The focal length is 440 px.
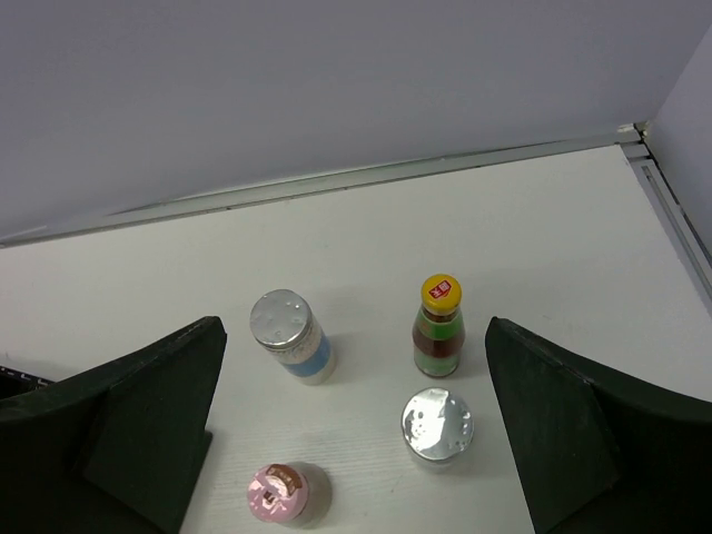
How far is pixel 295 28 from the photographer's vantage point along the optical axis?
470 mm

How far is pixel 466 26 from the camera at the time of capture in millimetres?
486

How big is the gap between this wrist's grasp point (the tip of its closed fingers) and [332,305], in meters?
0.424

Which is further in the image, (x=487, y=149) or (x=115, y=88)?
(x=487, y=149)

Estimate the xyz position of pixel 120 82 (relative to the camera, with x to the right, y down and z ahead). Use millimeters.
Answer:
(-271, -214, 508)

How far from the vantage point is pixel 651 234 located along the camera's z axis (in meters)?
0.552

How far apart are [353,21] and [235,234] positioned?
330 mm

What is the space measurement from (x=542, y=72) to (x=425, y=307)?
0.381 meters

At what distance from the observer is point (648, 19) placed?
19.64 inches

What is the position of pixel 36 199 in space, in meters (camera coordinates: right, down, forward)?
(-0.489, -0.101, 0.671)

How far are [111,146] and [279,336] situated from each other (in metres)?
0.394

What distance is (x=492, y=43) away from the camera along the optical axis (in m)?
0.509

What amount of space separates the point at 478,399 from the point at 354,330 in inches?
6.56

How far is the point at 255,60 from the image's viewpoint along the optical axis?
1.639ft

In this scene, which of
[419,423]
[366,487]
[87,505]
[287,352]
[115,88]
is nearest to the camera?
[87,505]

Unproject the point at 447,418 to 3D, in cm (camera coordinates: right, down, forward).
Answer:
(7.6, 12.2, 34.6)

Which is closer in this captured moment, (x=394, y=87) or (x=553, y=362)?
(x=553, y=362)

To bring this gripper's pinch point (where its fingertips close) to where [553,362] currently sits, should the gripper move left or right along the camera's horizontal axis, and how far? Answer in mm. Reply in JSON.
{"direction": "right", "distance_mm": 45}

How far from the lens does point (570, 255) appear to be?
21.83 inches

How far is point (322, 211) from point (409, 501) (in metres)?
0.390

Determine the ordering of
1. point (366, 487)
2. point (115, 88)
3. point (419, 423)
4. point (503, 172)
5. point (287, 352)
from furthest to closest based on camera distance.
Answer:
point (503, 172), point (115, 88), point (366, 487), point (287, 352), point (419, 423)

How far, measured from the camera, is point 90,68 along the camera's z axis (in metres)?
0.487

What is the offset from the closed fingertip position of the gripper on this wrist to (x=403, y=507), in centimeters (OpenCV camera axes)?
(5.3, 23.0, 30.0)

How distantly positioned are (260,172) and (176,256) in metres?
0.177

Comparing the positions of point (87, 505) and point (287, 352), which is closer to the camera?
point (87, 505)

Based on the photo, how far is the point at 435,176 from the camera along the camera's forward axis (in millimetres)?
645

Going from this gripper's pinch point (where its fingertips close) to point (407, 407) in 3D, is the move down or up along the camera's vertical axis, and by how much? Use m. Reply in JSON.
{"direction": "down", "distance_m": 0.095}
